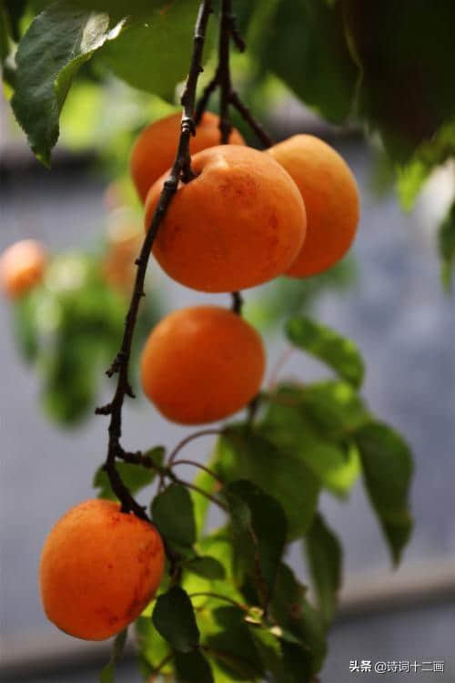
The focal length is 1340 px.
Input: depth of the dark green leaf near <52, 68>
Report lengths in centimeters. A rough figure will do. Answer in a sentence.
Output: From the lens, the dark green leaf near <52, 68> is about 40 cm away.
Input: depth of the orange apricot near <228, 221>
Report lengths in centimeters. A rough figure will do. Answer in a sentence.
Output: From the lens, the orange apricot near <228, 221> is about 40 cm away.
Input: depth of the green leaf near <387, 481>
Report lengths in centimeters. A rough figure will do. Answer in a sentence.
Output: From the lens, the green leaf near <387, 481> is about 54 cm away.
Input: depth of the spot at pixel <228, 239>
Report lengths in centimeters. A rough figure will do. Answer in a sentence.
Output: From the lens, the spot at pixel <228, 239> is about 40 cm away.
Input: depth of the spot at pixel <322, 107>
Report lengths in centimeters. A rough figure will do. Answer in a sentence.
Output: From the lens, the spot at pixel <322, 107> is about 51 cm away.
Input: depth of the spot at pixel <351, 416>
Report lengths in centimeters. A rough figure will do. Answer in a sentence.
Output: From the lens, the spot at pixel <351, 416> is about 56 cm away.
